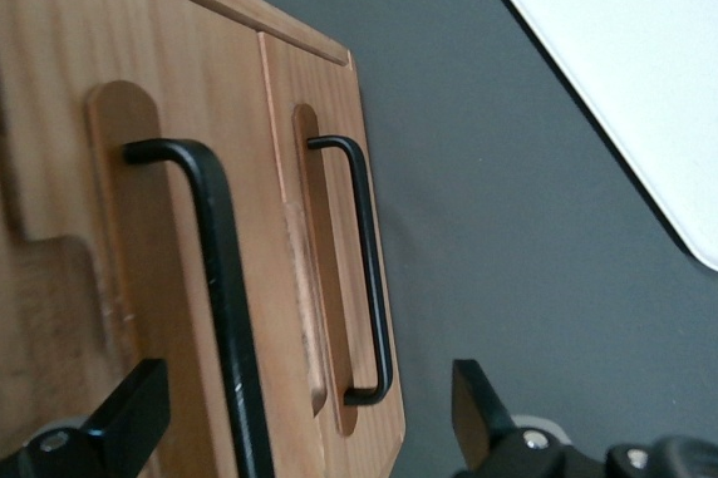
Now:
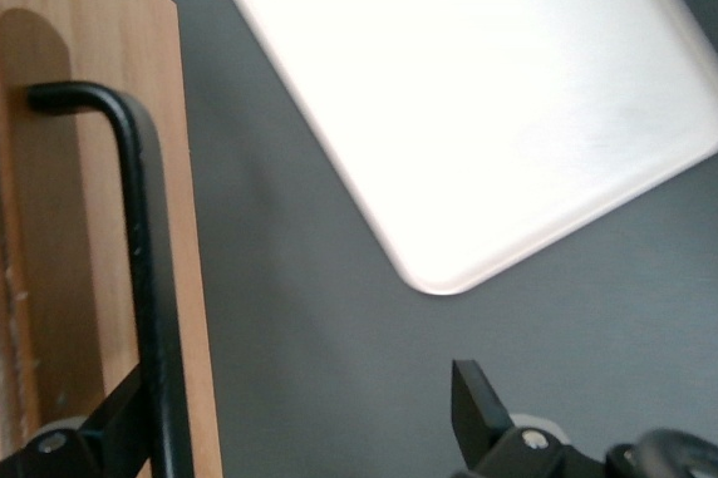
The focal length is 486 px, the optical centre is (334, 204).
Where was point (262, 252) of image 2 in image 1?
[514, 230]
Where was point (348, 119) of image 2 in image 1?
[617, 78]
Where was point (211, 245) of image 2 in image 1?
[456, 223]
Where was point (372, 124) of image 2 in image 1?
[648, 81]
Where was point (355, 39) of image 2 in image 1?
out of view
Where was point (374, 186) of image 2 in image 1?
[651, 151]
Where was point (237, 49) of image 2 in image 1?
[481, 13]
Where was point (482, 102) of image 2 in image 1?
out of view
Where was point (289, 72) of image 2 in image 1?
[543, 31]
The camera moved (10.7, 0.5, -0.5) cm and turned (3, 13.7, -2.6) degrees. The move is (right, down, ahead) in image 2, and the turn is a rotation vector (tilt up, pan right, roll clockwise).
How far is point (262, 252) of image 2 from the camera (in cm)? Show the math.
Same point in image 1: (514, 230)
Lens distortion: small
Corrected for the turn = (514, 230) rotated by (-3, -13.7, 2.6) degrees = (389, 259)
Parallax in x = 389 - 262 = 127 px
Pixels from centre = 389 - 334 = 55 px
Depth = (focal length × move right - pixels from centre × move ahead) / parallax = (486 × 10.7 - 55 × (-0.5)) / 127 = (5200.2 - (-27.5)) / 127 = 5227.7 / 127 = 41.2 cm
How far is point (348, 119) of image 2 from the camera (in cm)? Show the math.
Same point in image 1: (617, 78)
Lens distortion: small
Corrected for the turn = (617, 78) rotated by (-3, -13.7, 2.6) degrees = (480, 125)
Parallax in x = 480 - 348 = 132 px
Pixels from centre = 480 - 334 = 146 px
Depth = (focal length × move right - pixels from centre × move ahead) / parallax = (486 × 10.7 - 146 × (-0.5)) / 132 = (5200.2 - (-73)) / 132 = 5273.2 / 132 = 39.9 cm
